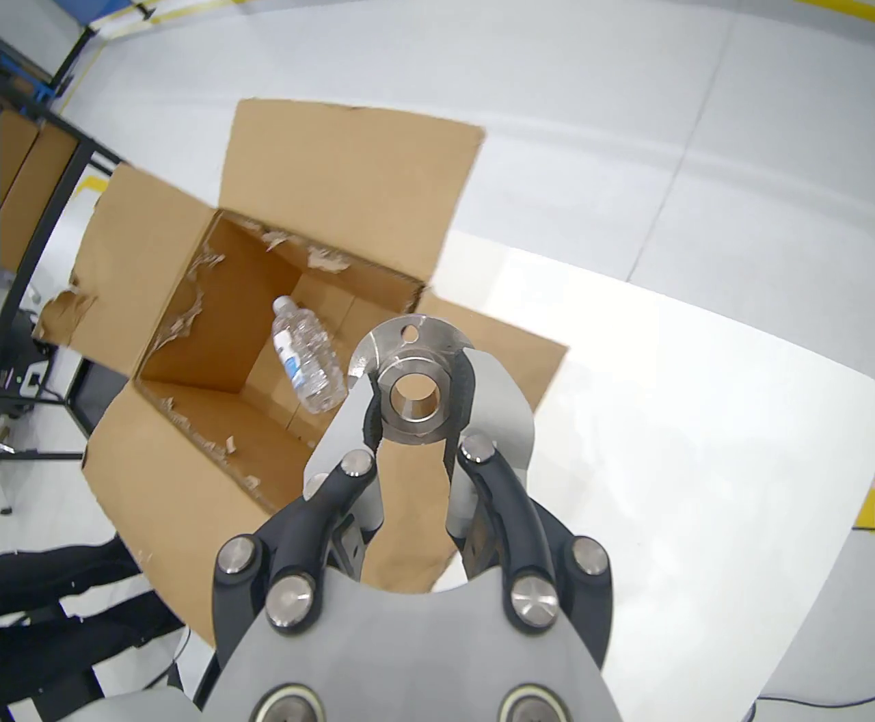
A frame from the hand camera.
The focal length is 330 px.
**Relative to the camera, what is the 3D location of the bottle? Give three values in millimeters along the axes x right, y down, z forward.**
[-165, -19, 441]

